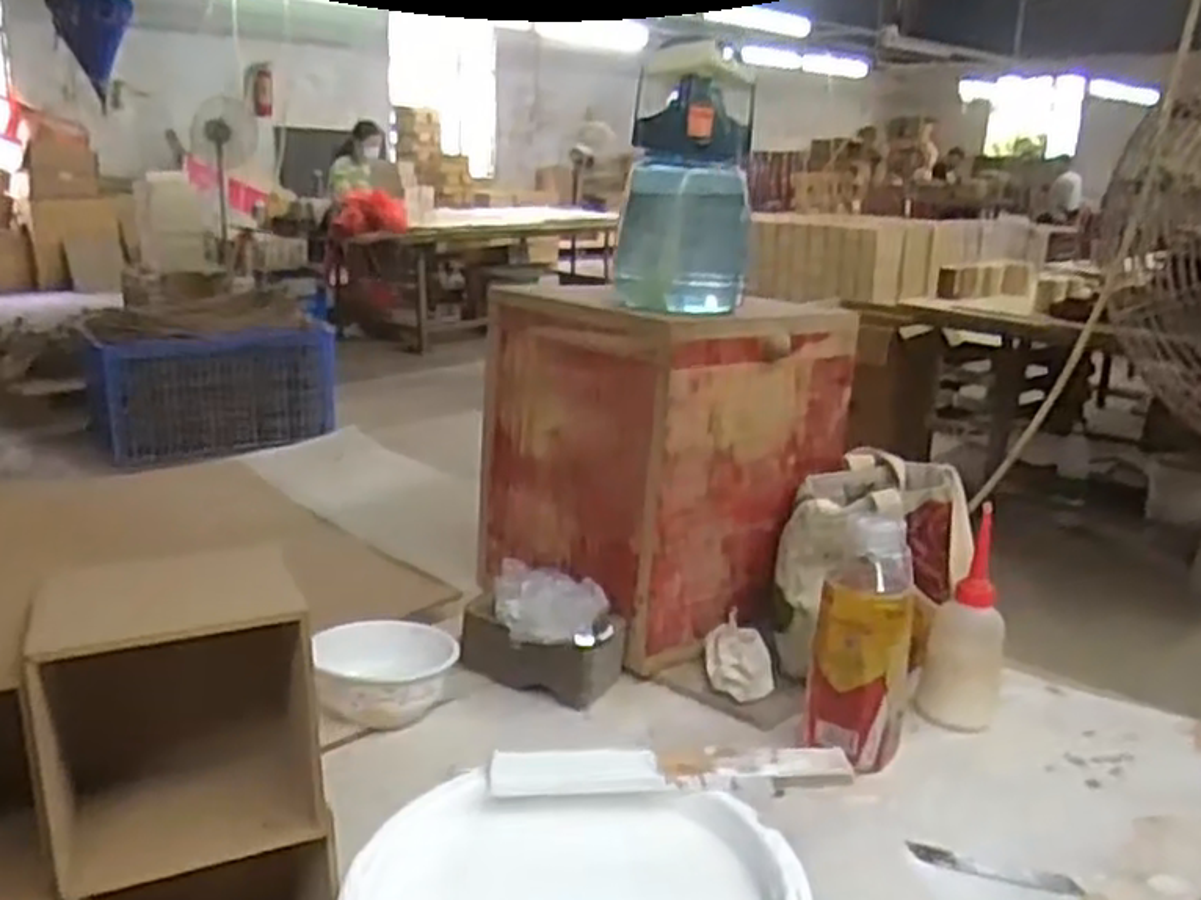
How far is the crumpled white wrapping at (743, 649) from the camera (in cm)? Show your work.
Opposite edges: (735, 607), (735, 701)
Real span ≈ 8.1 cm
Span in the image = 701 - 607 = 94 px
Focal length ≈ 1030 px
Distance from the camera = focal length · real span / span in the image = 1030 · 8.1 / 94 = 88.8 cm
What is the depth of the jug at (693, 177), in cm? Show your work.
Opposite edges: (710, 39), (672, 314)
Real span ≈ 22.6 cm
Span in the image = √((710 - 672)² + (314 - 39)²) = 278 px
Distance from the camera = focal length · real span / span in the image = 1030 · 22.6 / 278 = 83.7 cm
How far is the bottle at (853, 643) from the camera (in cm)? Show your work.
Opposite edges: (888, 516), (854, 770)
Real span ≈ 19.1 cm
Span in the image = √((888 - 854)² + (770 - 516)²) = 256 px
Distance from the camera = focal length · real span / span in the image = 1030 · 19.1 / 256 = 76.8 cm
